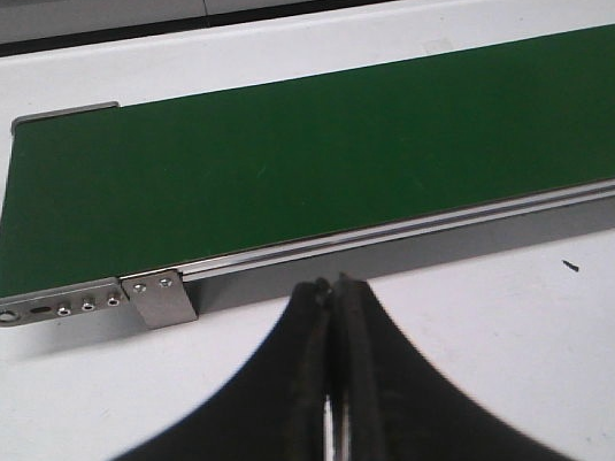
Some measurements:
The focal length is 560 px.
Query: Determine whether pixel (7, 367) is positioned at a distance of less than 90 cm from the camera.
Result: Yes.
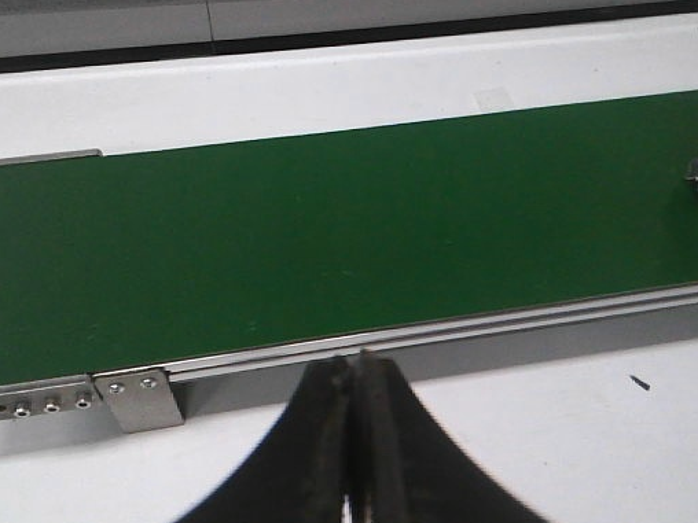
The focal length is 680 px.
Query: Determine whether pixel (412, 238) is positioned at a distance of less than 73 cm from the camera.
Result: Yes.
